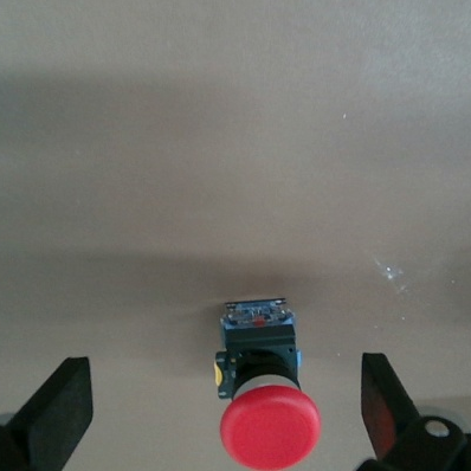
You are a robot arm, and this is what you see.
L/R of the red button at (271, 424) w.r.t. gripper: Right.
remaining fingertip advance to the red button at (271, 424): 7 mm.
gripper-frame up/down to the red button at (271, 424): Down 27 mm.
